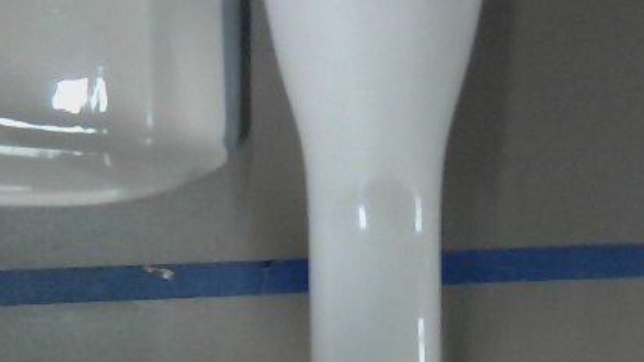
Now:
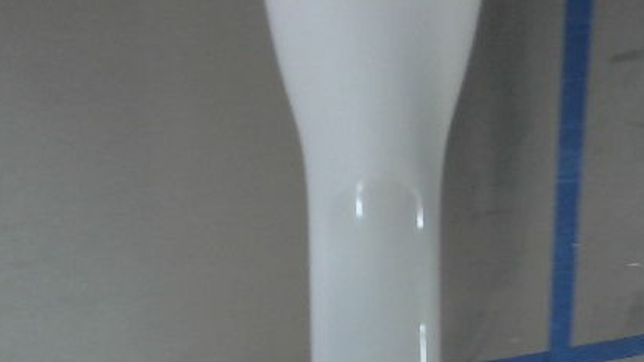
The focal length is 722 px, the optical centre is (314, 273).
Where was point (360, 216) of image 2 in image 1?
moved
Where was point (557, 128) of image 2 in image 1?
out of view
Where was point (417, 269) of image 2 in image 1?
moved
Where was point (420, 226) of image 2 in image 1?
moved
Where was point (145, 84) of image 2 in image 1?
out of view
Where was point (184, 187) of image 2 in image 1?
out of view
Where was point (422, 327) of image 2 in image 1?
moved
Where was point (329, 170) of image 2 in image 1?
moved
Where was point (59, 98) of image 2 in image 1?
out of view
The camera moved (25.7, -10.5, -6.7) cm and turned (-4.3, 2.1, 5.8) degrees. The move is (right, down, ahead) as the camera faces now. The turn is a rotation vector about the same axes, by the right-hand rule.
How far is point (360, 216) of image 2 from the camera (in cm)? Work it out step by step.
Same point in image 1: it moved, so can't triangulate
Depth by eye ≈ 11.8 cm
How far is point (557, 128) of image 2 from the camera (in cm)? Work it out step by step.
Same point in image 1: out of view, so can't triangulate
Depth by eye ≈ 26.1 cm
